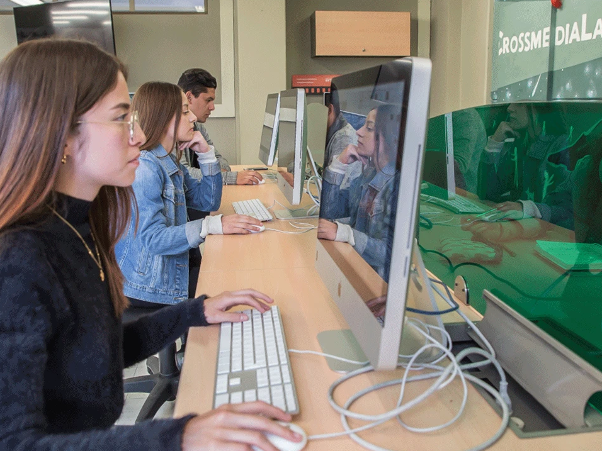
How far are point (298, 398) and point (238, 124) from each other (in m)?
4.36

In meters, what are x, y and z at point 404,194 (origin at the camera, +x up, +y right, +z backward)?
(0.04, 0.13, -0.69)

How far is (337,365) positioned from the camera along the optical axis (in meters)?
0.94

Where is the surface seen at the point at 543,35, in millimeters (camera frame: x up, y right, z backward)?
(1187, 1512, -3420)

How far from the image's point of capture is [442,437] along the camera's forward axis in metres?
0.74

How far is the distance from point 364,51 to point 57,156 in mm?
4324

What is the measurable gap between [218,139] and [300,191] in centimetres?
328

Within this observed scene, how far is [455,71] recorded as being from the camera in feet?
15.5

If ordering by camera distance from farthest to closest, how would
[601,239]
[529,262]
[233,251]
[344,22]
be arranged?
[344,22] > [233,251] > [529,262] > [601,239]

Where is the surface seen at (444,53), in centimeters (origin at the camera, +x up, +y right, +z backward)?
(154, 128, -489)

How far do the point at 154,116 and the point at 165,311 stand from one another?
1.02 meters

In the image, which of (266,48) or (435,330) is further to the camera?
(266,48)

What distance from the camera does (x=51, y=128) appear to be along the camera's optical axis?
799 mm

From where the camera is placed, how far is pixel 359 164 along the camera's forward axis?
3.01 ft

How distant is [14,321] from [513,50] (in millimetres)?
3829

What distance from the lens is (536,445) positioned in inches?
28.1

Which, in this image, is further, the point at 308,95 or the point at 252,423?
the point at 308,95

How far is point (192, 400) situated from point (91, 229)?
0.38m

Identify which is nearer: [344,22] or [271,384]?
[271,384]

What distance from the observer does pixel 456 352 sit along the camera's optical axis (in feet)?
3.28

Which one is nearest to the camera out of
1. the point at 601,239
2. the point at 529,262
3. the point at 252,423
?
the point at 252,423

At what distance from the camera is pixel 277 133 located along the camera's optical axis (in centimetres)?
251

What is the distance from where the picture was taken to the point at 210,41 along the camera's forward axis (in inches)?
193
